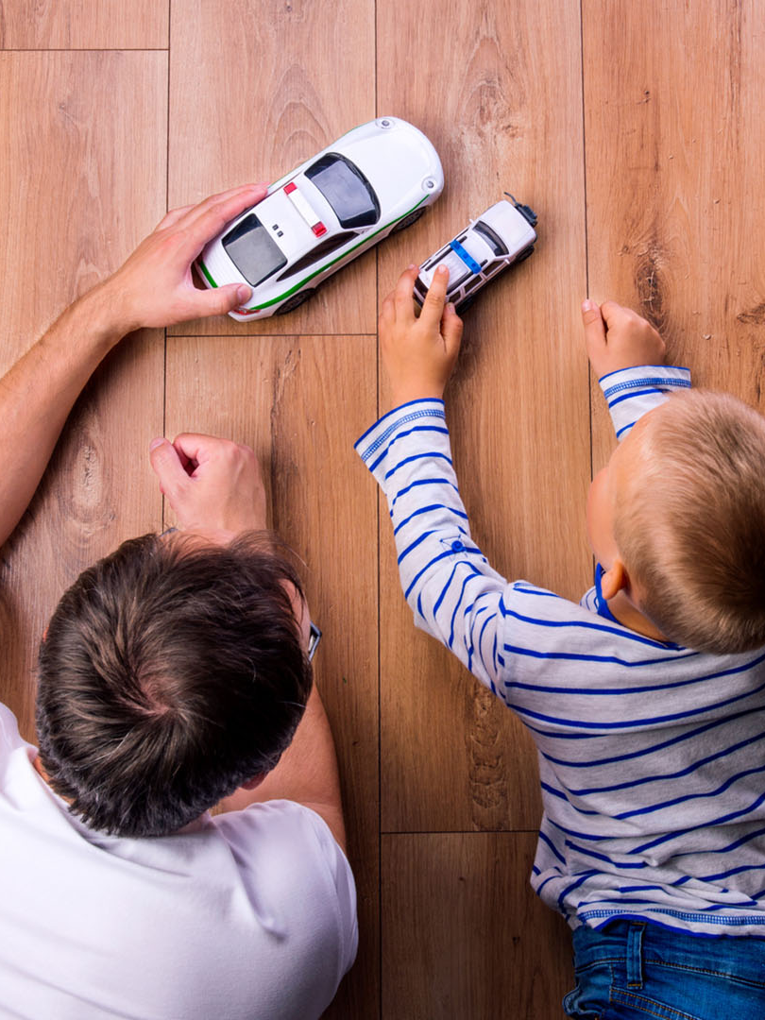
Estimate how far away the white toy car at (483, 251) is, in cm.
100.6
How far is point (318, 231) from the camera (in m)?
1.00
